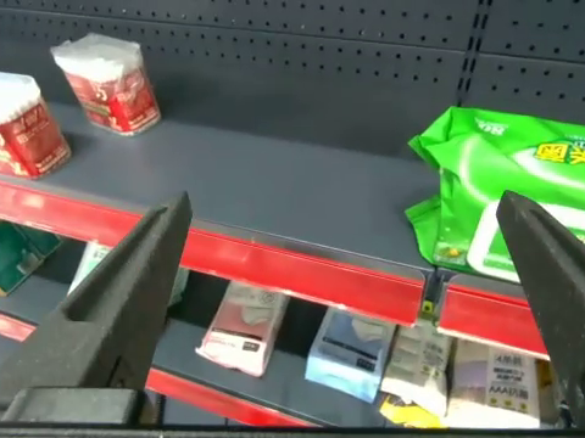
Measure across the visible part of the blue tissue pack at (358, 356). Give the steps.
Actual span ≈ 11.8 cm
Edge pixels: (312, 344), (384, 364)
Span in pixels = √((384 − 312)² + (364 − 344)²) = 75 px
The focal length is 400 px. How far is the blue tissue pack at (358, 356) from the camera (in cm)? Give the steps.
Depth = focal length × actual span / span in pixels = 400 × 11.8 / 75 = 62.9 cm
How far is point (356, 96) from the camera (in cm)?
50.1
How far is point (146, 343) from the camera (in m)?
0.095
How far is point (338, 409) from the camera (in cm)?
63.1
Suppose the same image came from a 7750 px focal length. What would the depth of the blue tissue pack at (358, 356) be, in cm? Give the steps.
Depth = focal length × actual span / span in pixels = 7750 × 11.8 / 75 = 1219.3 cm
